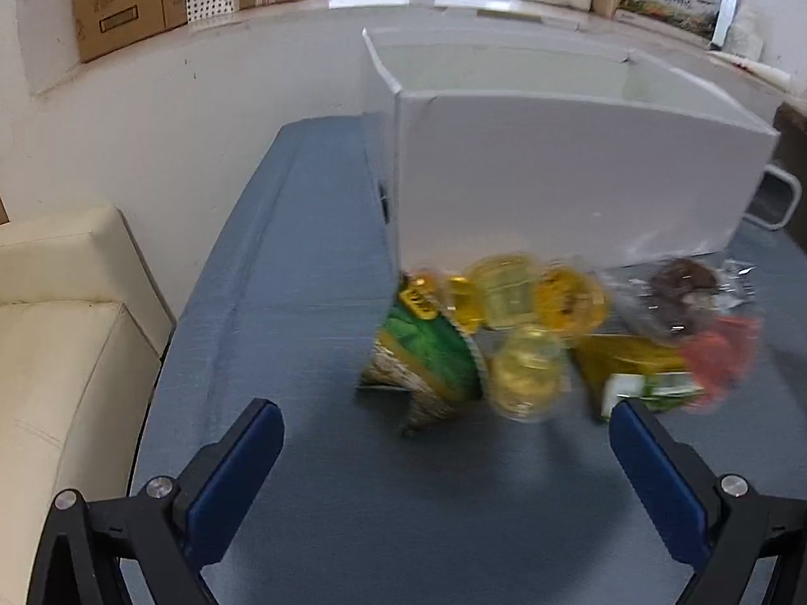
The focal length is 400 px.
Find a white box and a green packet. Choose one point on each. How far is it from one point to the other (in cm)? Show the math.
White box: pixel (551, 144), depth ≈ 17.5 cm
Green packet: pixel (423, 353), depth ≈ 15.7 cm
Difference across the image ≈ 11.1 cm
Depth difference = 17.5 - 15.7 = 1.8 cm
Distance = sqrt(difference across the image^2 + depth difference^2) = sqrt(11.1^2 + 1.8^2) = 11.2 cm
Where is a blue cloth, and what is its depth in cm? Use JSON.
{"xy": [487, 545], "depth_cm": 13.5}
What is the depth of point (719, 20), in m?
0.632
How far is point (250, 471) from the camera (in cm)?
8.3
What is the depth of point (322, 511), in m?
0.140
